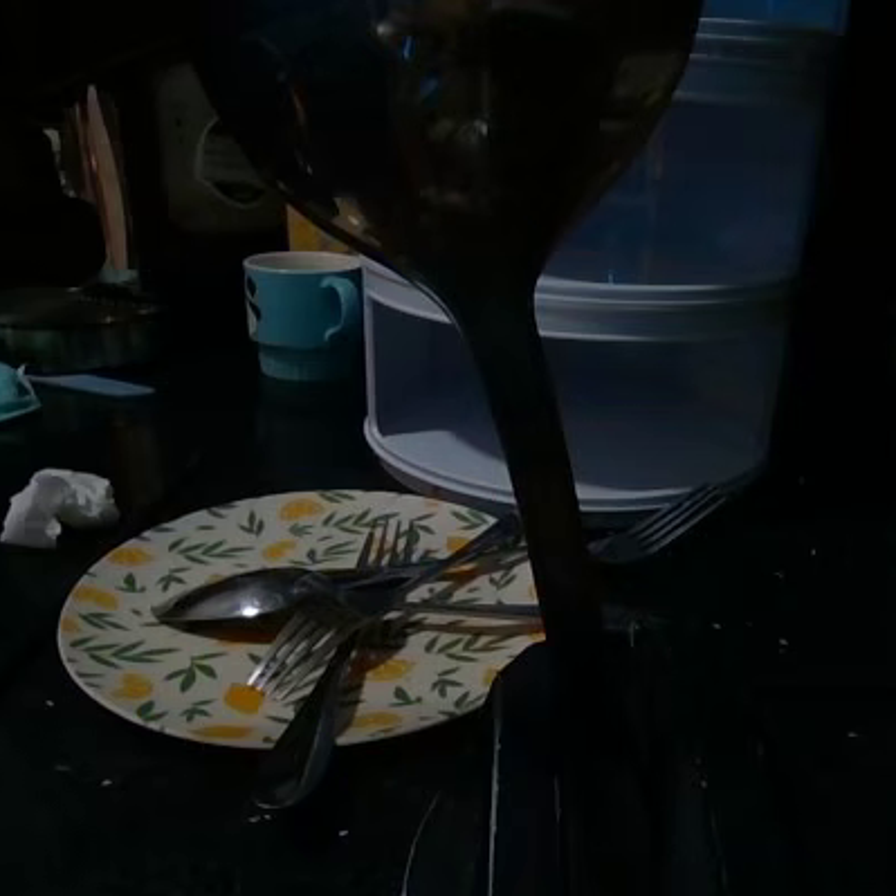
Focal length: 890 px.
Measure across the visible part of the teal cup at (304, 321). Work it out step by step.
Physical size ≈ 9.6 cm
Endpoints: (304, 252), (304, 380)
Apparent size = 380 - 252 = 128 px
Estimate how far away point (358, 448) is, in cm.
52.3
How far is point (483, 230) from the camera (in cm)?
9.0
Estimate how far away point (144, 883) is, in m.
0.235
